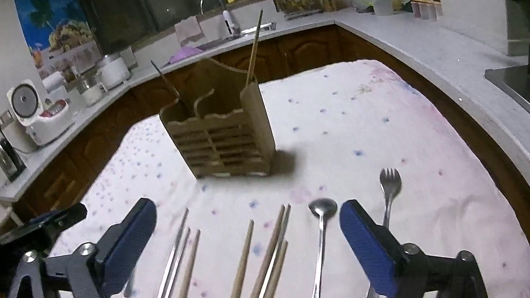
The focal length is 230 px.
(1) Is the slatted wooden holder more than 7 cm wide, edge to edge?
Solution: yes
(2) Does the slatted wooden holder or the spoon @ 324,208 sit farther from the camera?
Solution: slatted wooden holder
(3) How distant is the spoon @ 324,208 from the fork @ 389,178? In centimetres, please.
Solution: 9.7
